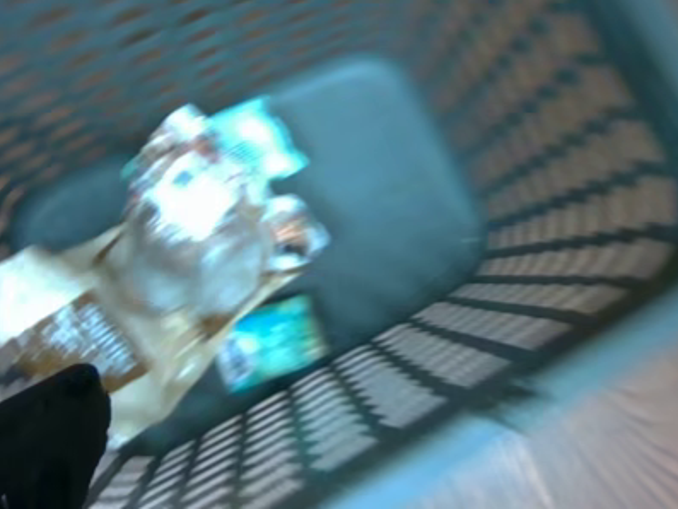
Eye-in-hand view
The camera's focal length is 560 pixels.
Q1. Camera frame question: should the TCP go up or down to point at the grey slatted basket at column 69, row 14?
A1. up

Q2. After a 0.1m push forward along its pointing axis, is the end effector still shy of the grey slatted basket?
A2. yep

Q3. Sideways move to line up with the grey slatted basket, please.
A3. left by 0.160m

